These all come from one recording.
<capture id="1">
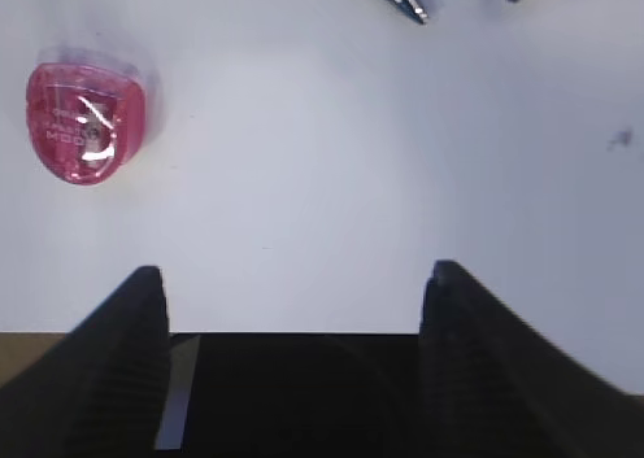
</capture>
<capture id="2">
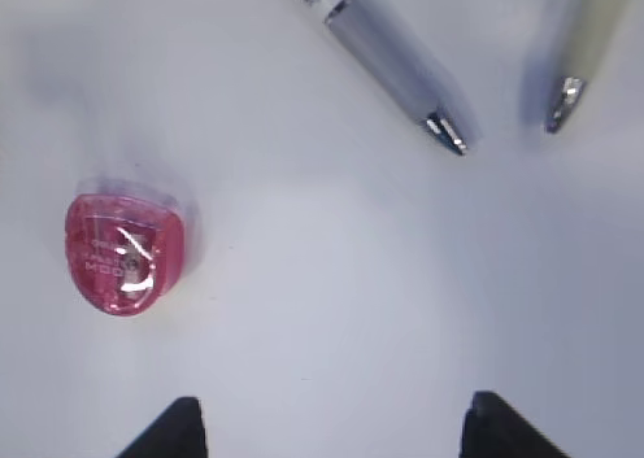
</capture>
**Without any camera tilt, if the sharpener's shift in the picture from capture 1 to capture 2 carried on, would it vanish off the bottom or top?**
bottom

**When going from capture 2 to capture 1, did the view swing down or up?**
down

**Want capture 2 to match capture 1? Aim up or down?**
down

